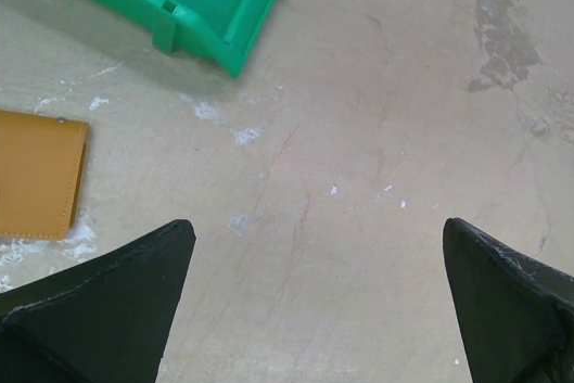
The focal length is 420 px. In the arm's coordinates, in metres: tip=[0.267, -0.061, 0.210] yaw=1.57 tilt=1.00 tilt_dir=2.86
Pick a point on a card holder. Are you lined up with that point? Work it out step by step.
Card holder: pixel (36, 153)
Going straight down, the gripper lands at: (223, 215)
Offset right in the image ≈ -0.120 m
Offset up in the image ≈ 0.040 m
Image right, in the arm's axes = (cos(yaw), sin(yaw)) = (cos(1.57), sin(1.57)) = (0.001, 1.000)
Image up, in the arm's axes = (-sin(yaw), cos(yaw)) = (-1.000, 0.001)
Move = offset right * image right + offset up * image up = -0.120 * (0.001, 1.000) + 0.040 * (-1.000, 0.001) = (-0.040, -0.120) m
New position = tip + move = (0.267, -0.061) + (-0.040, -0.120) = (0.227, -0.181) m
Length of the move = sqrt((-0.040)^2 + (-0.120)^2) = 0.126 m
Lined up (within 0.02 m)? 0.126 >= 0.02, so no
